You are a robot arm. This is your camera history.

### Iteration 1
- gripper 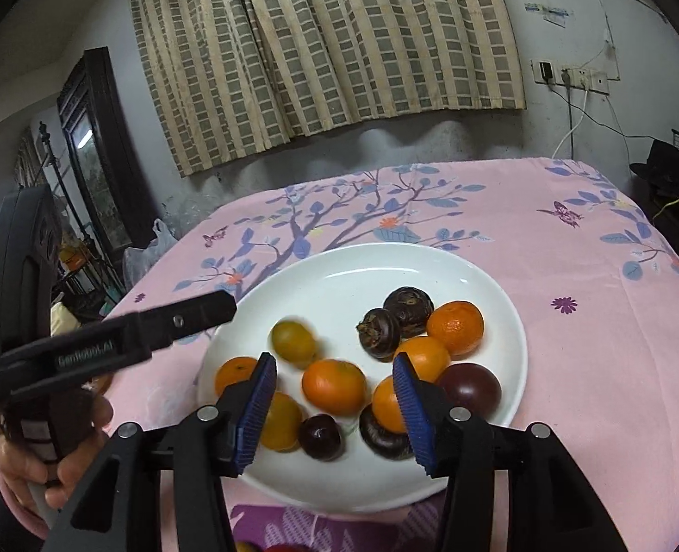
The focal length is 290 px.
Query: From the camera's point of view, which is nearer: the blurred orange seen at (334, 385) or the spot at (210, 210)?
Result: the blurred orange seen at (334, 385)
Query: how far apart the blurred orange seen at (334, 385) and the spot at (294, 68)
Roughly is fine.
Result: approximately 90 centimetres
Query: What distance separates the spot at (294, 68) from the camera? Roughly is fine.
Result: approximately 71 centimetres

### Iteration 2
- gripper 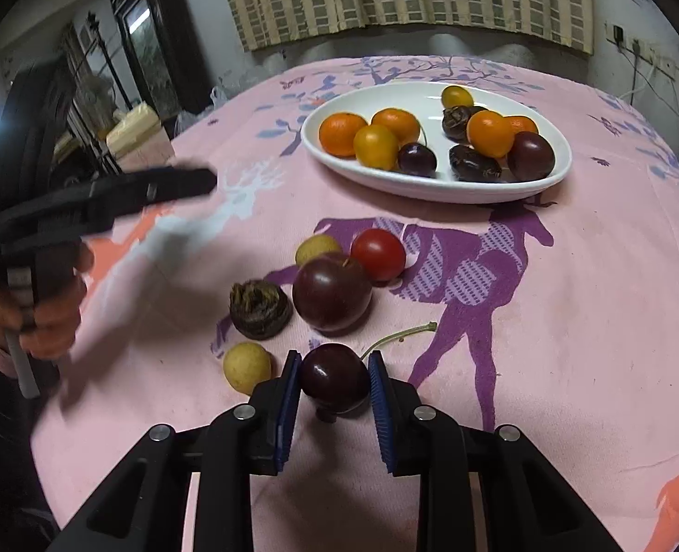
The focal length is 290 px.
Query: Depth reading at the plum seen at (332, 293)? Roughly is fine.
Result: approximately 13 centimetres
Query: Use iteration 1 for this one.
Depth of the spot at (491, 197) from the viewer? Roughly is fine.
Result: approximately 39 centimetres
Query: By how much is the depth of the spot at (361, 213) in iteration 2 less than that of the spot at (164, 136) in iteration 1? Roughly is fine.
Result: 92 centimetres
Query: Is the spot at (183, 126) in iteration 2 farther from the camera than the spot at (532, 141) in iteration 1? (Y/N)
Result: Y
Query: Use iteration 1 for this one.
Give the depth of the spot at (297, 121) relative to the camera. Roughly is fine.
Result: approximately 86 centimetres
